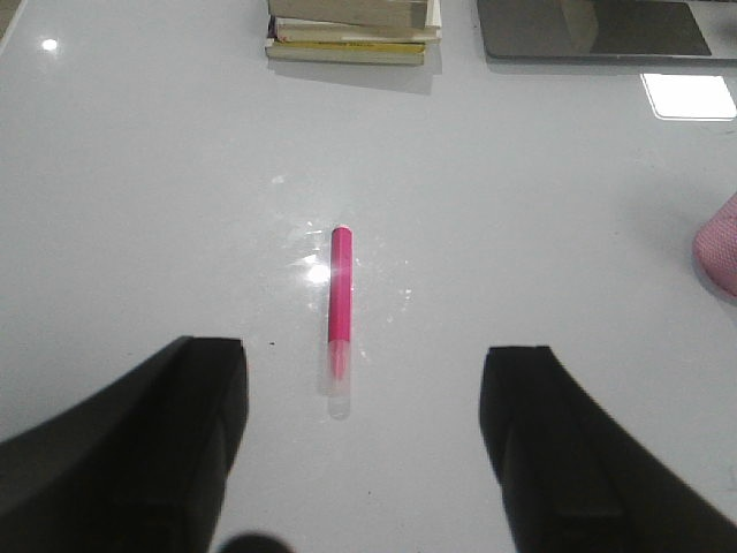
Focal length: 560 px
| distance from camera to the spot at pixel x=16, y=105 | 51.0 cm |
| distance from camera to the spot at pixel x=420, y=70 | 54.8 cm |
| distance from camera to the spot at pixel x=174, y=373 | 9.8 cm |
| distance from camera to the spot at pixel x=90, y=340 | 39.3 cm |
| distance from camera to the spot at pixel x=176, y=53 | 55.2 cm |
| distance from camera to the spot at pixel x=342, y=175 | 47.7 cm |
